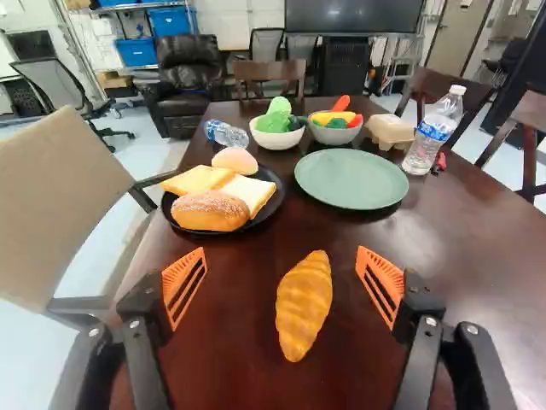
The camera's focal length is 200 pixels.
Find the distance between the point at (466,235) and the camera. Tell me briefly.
Maybe 35.6 centimeters.
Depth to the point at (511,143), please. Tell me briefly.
221.5 centimeters.
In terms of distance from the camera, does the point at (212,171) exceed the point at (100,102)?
no
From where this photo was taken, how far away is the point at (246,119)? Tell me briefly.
The camera is 82.6 centimeters from the point at (246,119).
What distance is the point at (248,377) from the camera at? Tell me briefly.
About 21.2 centimeters.
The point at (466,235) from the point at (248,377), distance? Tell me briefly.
~41.2 centimeters
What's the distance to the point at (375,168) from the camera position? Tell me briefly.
51.7 centimeters or so.
